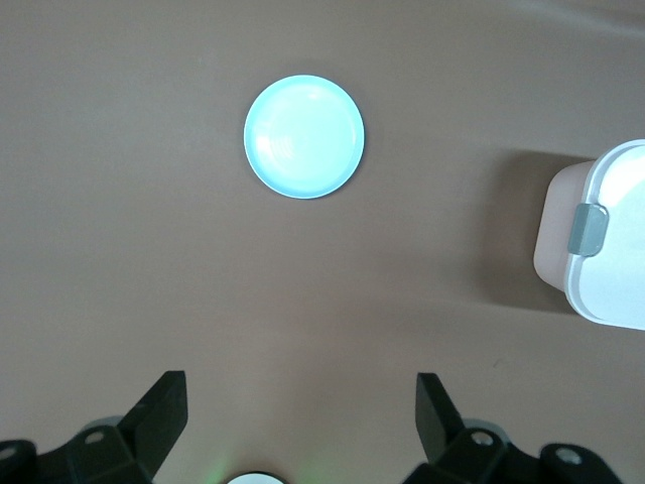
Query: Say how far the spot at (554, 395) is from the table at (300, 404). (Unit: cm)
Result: 44.9 centimeters
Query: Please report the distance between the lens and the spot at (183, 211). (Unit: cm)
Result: 63.1 centimeters
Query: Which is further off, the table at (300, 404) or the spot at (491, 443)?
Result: the table at (300, 404)
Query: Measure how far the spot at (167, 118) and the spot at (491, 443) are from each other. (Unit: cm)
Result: 63.7 centimeters
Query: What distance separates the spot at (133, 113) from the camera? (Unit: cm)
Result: 60.8 centimeters
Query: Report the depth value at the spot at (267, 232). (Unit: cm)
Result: 63.8 centimeters
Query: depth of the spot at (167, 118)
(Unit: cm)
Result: 61.0 centimeters
